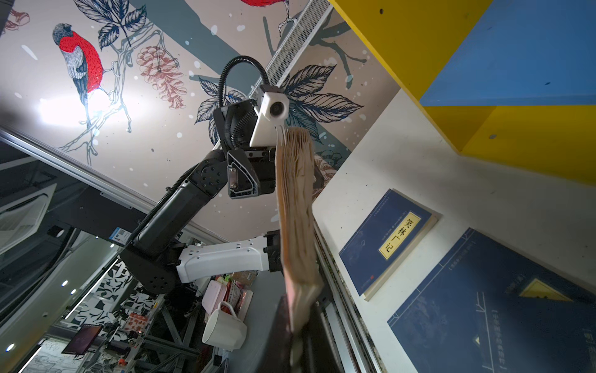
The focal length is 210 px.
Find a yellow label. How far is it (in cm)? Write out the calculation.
Location: (410, 220)
Edges: (383, 255), (415, 215)
Apparent size = sqrt((415 - 383)^2 + (255 - 215)^2) = 51 px
Actual size ≈ 9.1 cm
Depth = focal length * actual size / apparent size = 210 * 9.1 / 51 = 37.5 cm
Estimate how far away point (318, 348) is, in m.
0.06
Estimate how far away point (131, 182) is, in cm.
70.0
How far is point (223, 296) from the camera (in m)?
0.72
